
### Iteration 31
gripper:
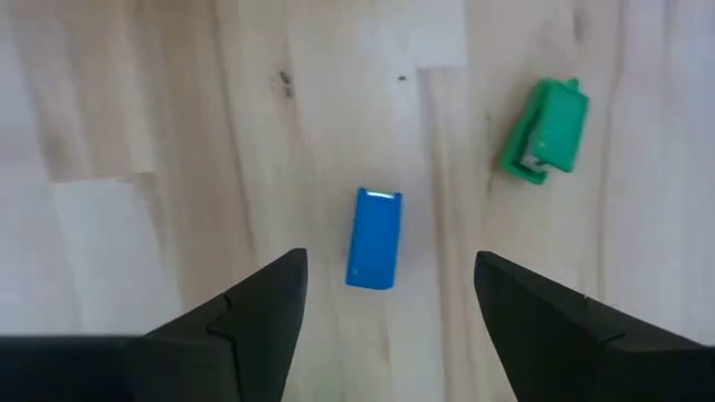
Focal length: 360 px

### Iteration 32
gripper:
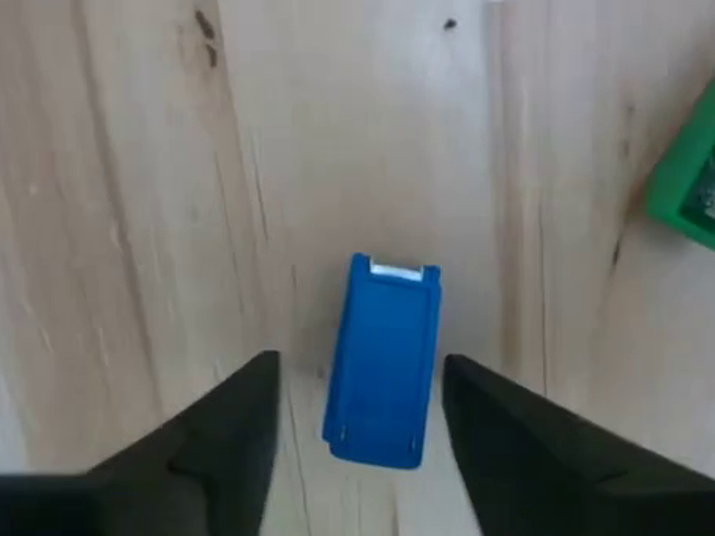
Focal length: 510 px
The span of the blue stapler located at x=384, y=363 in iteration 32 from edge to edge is 0.7 inches.
